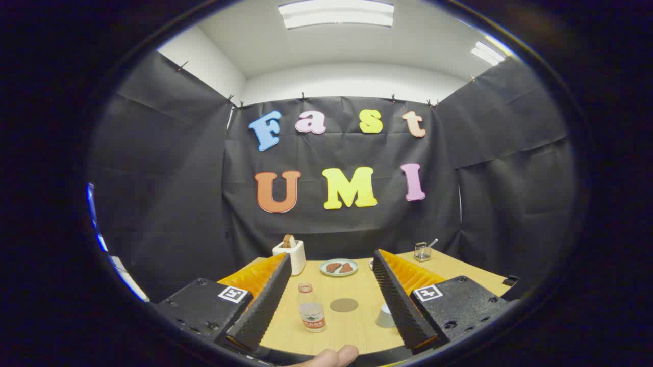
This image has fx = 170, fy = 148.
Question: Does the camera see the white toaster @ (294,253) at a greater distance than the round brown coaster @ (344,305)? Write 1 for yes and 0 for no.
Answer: 1

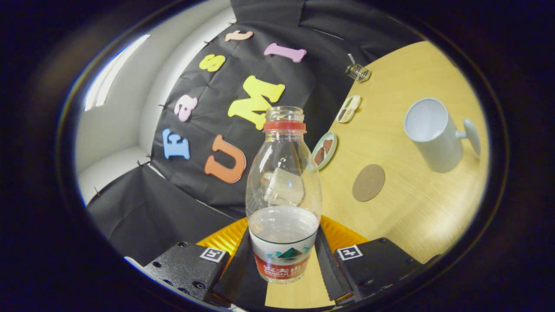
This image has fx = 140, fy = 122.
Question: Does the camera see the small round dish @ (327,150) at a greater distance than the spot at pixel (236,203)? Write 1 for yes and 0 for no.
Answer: 0

